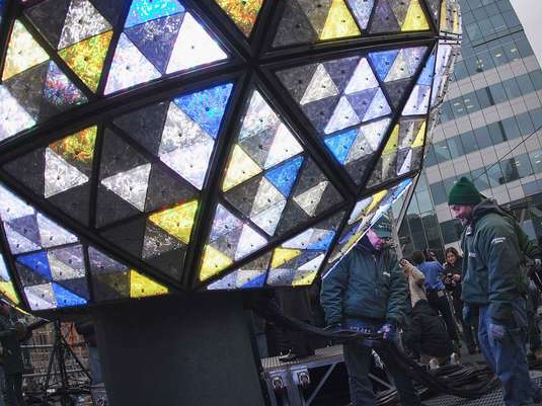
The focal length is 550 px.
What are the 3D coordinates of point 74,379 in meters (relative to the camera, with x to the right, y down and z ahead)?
(-4.45, 4.01, 12.95)

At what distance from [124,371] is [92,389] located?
5073mm

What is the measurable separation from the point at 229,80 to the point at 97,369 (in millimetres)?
7436

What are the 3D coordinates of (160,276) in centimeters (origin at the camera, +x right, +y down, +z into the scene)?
(-45, 30, 231)

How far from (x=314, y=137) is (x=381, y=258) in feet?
10.5

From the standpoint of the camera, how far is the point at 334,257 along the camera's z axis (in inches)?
118

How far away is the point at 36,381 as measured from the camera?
1227 cm

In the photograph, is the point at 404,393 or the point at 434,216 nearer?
the point at 404,393

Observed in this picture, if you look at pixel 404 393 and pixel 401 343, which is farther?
pixel 401 343

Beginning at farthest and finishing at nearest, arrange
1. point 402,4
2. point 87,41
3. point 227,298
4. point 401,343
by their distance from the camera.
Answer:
point 401,343 → point 227,298 → point 402,4 → point 87,41

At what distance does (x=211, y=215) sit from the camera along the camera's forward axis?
7.25 feet

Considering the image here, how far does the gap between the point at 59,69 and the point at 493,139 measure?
4272 cm

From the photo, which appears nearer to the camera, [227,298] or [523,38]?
[227,298]

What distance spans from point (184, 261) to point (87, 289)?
1.42 feet

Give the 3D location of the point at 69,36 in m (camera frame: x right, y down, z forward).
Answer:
(-0.66, -0.55, 1.87)

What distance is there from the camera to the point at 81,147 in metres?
2.01

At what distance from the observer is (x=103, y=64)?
1889 mm

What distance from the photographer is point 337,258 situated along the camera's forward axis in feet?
10.2

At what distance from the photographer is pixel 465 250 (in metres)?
4.59

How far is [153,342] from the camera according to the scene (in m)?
2.50

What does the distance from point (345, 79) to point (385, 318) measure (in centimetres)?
338

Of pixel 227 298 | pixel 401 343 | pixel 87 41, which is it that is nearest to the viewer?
pixel 87 41

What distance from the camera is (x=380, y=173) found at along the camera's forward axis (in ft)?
8.71
